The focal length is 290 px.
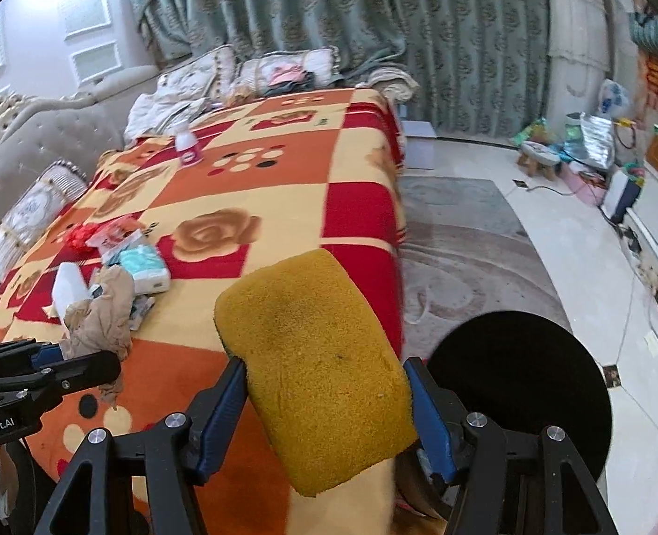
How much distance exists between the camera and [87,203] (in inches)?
27.05

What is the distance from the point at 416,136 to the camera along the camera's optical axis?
4.250ft

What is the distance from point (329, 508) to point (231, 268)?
237mm

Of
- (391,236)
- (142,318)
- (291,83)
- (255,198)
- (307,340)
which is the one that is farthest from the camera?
(291,83)

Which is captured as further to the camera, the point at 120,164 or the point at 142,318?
the point at 120,164

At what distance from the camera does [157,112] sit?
4.547 feet

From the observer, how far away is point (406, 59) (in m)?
1.444

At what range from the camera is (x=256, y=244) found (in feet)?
1.025

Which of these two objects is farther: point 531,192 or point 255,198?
point 531,192

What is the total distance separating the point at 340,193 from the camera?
36.5cm

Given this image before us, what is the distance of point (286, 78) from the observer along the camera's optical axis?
3.983ft

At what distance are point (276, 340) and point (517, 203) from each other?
55.65 inches

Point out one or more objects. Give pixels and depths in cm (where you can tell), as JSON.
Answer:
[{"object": "yellow sponge block", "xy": [315, 369], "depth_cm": 9.8}, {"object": "round black bin", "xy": [520, 392]}]

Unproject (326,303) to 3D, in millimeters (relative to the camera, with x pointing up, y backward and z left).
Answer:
(-14, -114, 1)

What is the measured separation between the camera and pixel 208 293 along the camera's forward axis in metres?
0.267

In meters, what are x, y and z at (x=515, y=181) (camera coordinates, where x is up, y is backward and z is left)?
(0.492, -1.292, -1.020)

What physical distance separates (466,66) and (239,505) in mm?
2263

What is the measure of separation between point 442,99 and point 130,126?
203.0 centimetres
